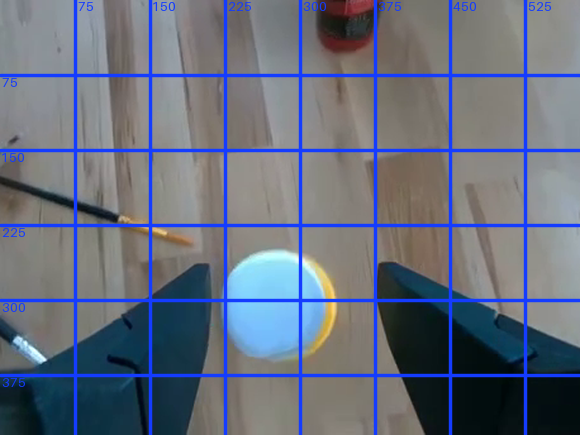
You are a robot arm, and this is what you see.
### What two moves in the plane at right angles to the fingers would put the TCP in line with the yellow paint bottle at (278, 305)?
Left by 6 mm; down by 9 mm

